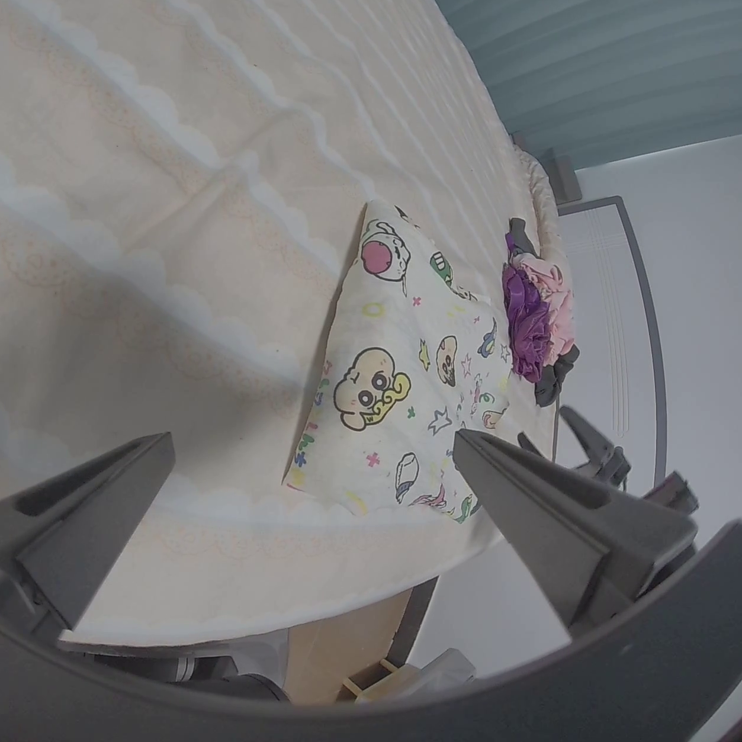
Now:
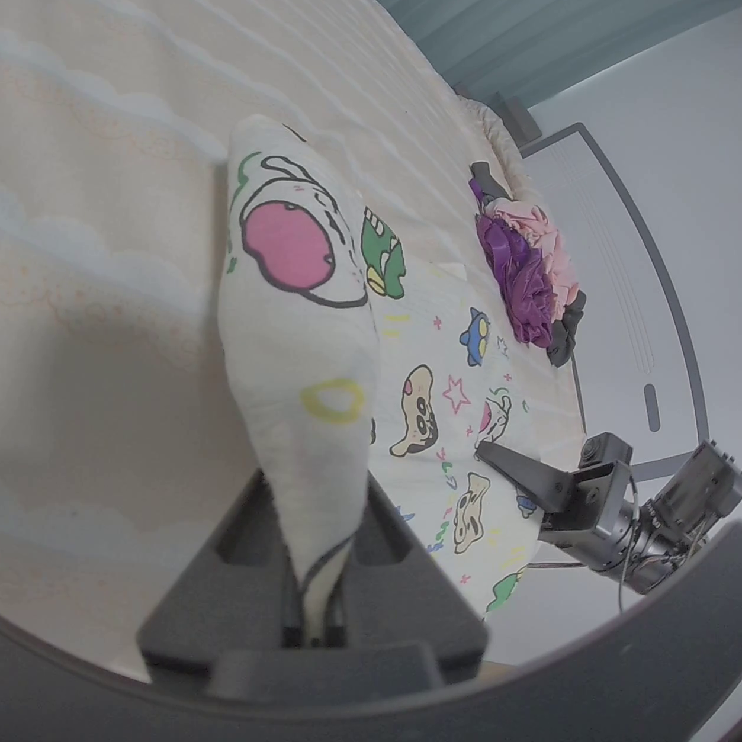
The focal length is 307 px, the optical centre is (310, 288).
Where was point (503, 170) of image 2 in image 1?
[537, 225]
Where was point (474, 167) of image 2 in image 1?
[512, 222]
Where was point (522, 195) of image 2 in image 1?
[547, 251]
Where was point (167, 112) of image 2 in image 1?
[358, 171]
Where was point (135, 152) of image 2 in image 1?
[347, 197]
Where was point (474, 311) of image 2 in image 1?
[490, 333]
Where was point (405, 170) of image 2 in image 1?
[464, 223]
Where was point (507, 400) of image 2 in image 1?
[499, 396]
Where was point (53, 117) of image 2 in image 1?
[311, 164]
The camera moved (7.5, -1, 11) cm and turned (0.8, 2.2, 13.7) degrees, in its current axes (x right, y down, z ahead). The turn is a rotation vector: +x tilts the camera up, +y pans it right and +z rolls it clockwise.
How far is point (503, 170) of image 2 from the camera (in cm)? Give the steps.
Same point in image 1: (537, 225)
Lens distortion: too large to triangulate
Estimated depth ≈ 92.9 cm
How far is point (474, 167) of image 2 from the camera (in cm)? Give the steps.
Same point in image 1: (512, 222)
Lens distortion: too large to triangulate
Estimated depth ≈ 57.8 cm
